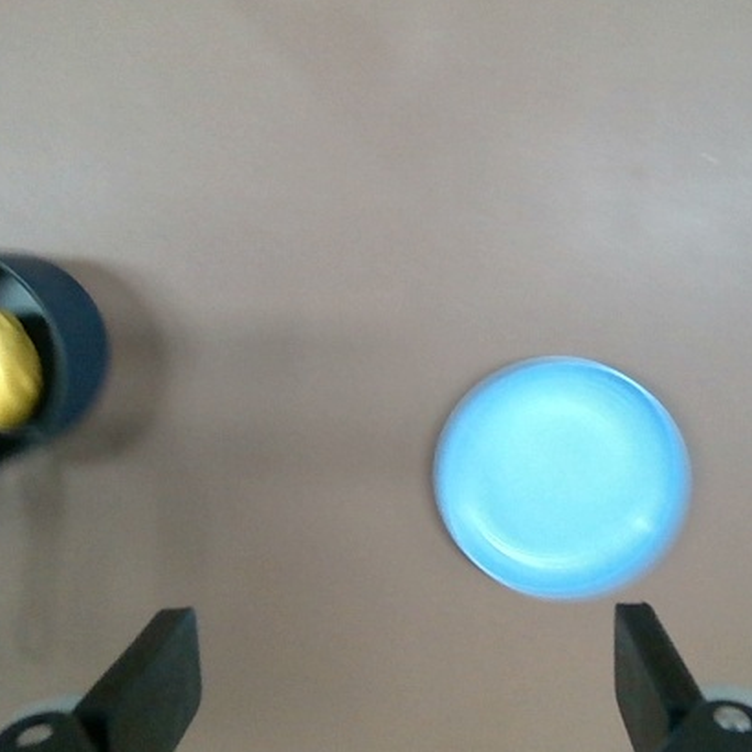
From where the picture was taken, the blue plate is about 23.1 inches away.
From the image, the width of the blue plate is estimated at 8.1 inches.
